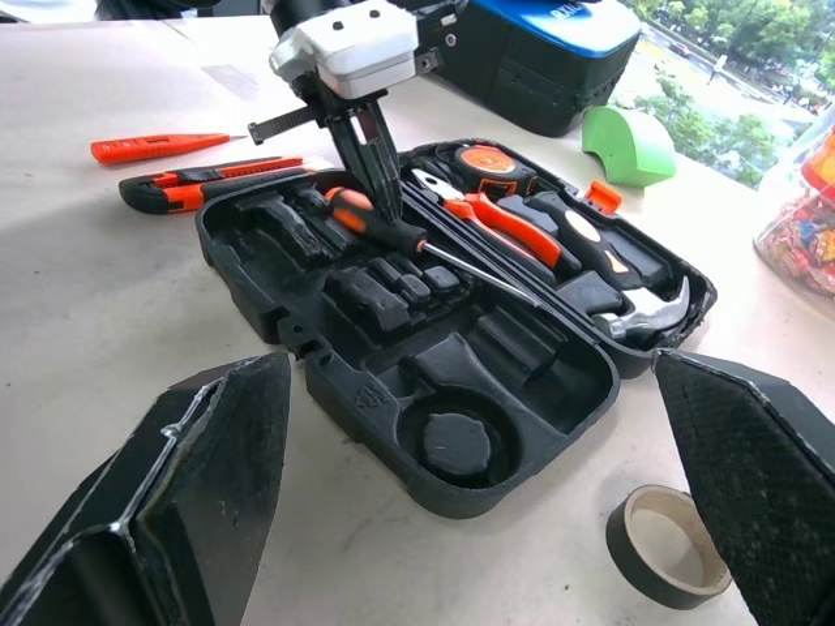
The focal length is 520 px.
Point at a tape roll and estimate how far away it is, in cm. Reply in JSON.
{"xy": [676, 594], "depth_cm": 21.8}
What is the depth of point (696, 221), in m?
0.50
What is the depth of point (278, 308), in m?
0.26
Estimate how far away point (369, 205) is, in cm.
34.0
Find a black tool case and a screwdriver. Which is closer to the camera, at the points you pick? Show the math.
Black tool case: pixel (465, 385), depth ~ 25.7 cm
Screwdriver: pixel (151, 146), depth ~ 37.5 cm
Depths: 25.7 < 37.5
Answer: black tool case
